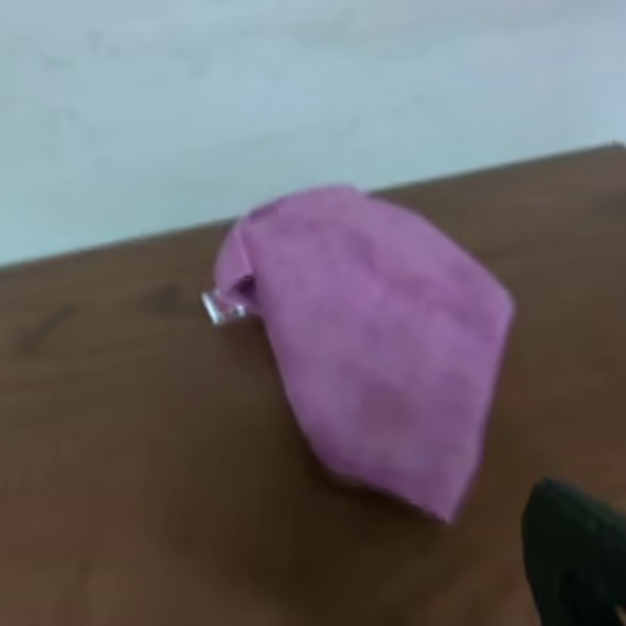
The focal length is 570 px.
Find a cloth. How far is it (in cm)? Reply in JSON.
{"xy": [381, 350], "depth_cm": 34.2}
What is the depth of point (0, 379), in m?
0.35
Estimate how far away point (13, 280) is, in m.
0.42
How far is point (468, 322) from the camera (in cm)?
35.5
